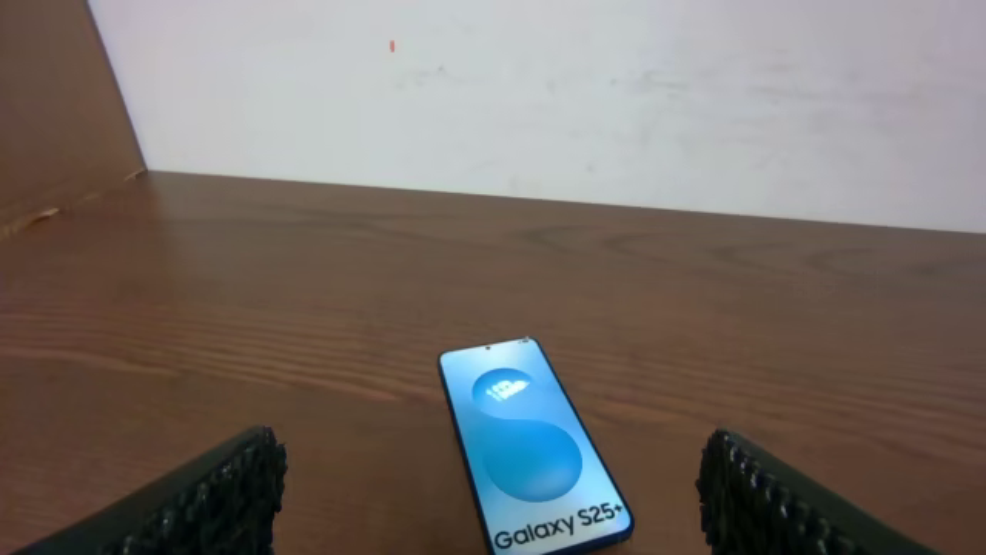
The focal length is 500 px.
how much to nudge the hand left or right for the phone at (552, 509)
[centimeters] Roughly 2.9cm to the right for the phone at (552, 509).
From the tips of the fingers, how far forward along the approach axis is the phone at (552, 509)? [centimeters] Around 10.7cm forward.
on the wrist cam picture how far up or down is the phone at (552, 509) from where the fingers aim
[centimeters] 14.6cm down.
